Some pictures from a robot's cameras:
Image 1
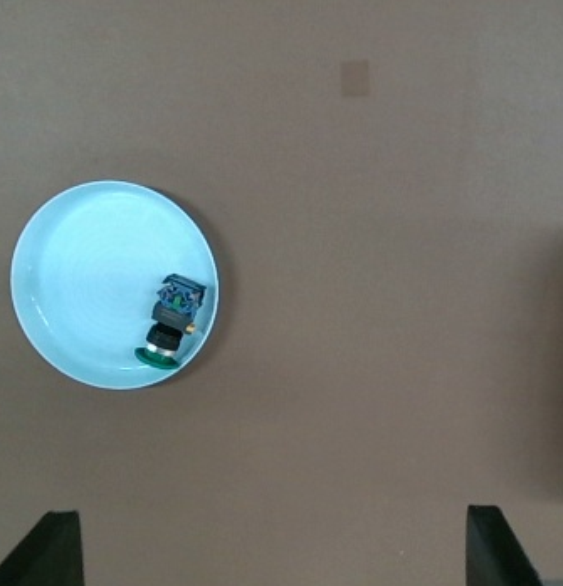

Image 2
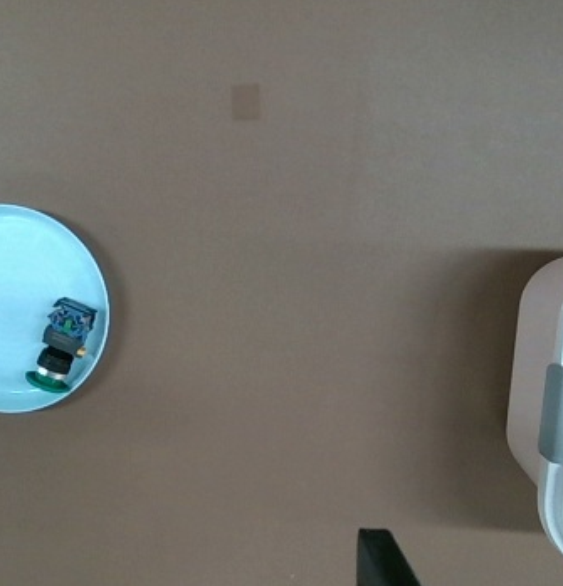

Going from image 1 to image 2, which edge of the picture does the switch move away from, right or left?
right

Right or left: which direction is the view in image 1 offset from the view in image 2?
left

